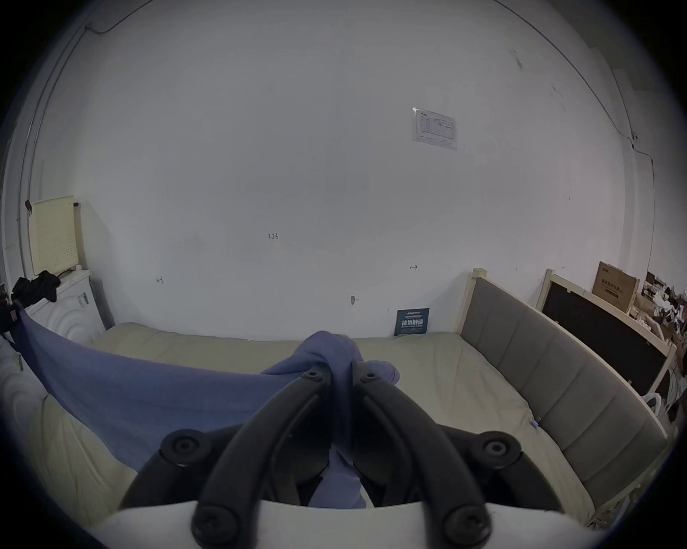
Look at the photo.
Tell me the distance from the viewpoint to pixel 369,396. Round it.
approximately 3 inches
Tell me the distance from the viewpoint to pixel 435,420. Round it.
approximately 20 inches
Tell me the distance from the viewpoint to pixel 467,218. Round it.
approximately 34 inches
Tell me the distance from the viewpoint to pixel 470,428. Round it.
approximately 18 inches
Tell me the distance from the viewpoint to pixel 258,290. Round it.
approximately 34 inches
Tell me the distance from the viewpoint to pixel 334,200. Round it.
approximately 31 inches
